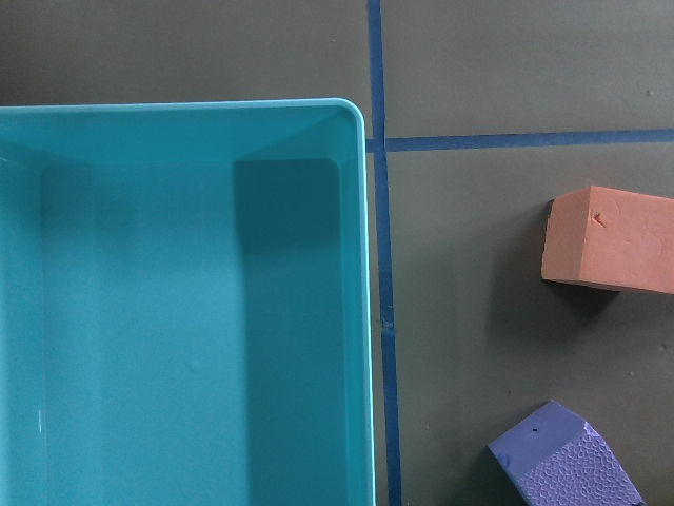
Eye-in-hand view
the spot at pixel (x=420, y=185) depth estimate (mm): 369
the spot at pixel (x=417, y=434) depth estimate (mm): 366
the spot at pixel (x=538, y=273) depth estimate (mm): 369
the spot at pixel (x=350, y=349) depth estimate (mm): 350
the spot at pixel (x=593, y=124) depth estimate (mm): 372
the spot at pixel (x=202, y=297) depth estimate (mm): 363
